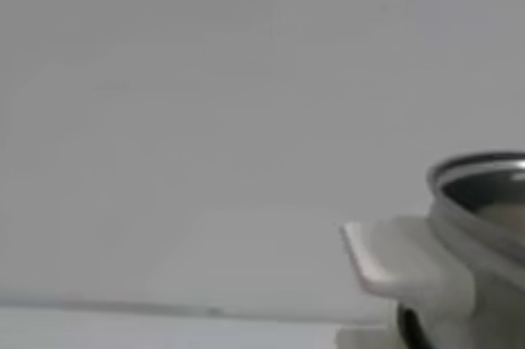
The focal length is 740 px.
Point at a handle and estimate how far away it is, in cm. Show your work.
Position in the image: (413, 273)
Opposite edges: (354, 267), (467, 267)
Apparent size = 467 - 354 = 113 px
True size: about 4.5 cm
Depth = focal length * true size / apparent size = 740 * 4.5 / 113 = 29.5 cm
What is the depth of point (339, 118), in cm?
65.7
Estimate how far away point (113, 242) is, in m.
0.690
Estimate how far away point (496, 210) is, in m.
0.433
